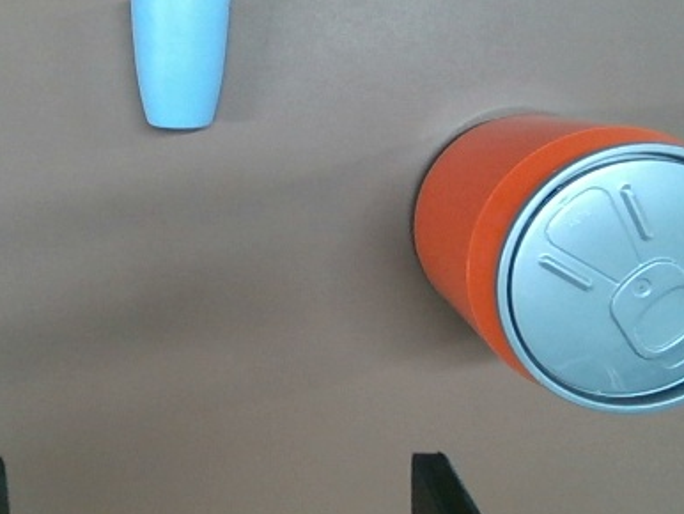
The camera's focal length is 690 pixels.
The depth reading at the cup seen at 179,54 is 50.4 cm.
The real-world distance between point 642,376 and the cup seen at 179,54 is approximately 38.5 cm.
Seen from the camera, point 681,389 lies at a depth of 45.5 cm.
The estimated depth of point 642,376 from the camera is 45.1 cm.
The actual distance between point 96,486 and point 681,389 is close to 50.4 cm.
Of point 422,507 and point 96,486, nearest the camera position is point 422,507.
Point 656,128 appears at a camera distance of 61.3 cm.
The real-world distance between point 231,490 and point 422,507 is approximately 54.2 cm.
